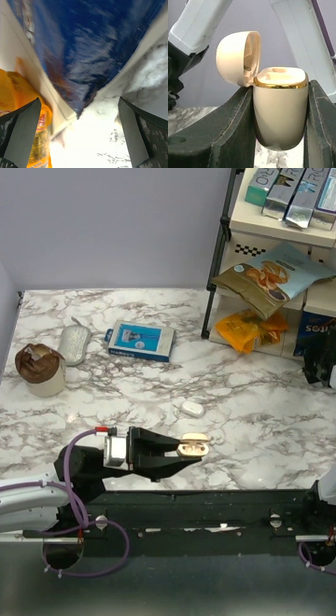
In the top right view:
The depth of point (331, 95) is 43.7cm.
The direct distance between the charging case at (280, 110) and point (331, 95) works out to 33.5cm.
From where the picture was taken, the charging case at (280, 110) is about 12.2cm away.
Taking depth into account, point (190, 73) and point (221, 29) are 15.9cm apart.
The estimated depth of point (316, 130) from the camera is 8.5cm.
